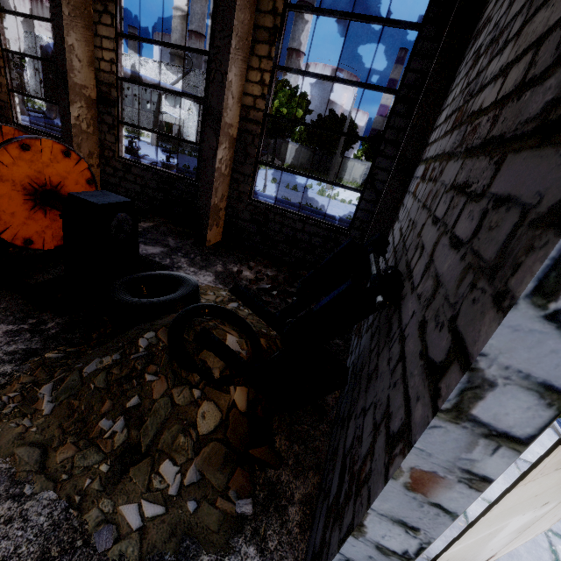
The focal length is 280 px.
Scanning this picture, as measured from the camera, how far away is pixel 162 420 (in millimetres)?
2814

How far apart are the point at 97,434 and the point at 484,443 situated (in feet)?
10.6

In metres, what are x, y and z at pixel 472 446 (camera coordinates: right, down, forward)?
(0.73, 0.63, 1.07)

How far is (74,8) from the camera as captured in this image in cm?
691

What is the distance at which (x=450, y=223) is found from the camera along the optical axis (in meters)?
1.83

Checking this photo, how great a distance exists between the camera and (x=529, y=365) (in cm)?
90

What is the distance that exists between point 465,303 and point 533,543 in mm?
4227

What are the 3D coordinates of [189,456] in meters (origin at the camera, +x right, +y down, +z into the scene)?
(-0.88, 1.70, 2.71)

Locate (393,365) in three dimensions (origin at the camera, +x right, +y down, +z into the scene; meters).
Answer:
(0.76, 0.57, 1.90)

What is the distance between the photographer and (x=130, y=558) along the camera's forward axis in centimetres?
211

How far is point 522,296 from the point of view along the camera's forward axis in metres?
0.84

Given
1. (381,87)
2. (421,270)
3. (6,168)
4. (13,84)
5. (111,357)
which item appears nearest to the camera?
(421,270)

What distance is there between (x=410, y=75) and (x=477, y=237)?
598cm

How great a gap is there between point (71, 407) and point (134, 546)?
57.9 inches

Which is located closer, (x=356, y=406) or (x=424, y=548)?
(x=424, y=548)

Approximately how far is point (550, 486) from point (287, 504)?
7.00 feet

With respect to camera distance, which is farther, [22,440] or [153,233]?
[153,233]

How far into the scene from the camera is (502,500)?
1.09 m

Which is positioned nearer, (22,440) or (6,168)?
(22,440)

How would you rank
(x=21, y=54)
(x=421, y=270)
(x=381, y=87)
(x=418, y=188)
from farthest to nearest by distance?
(x=21, y=54), (x=381, y=87), (x=418, y=188), (x=421, y=270)

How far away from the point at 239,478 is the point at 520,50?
13.1 ft

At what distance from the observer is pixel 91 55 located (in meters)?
7.61

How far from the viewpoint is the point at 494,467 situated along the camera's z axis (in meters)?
1.06
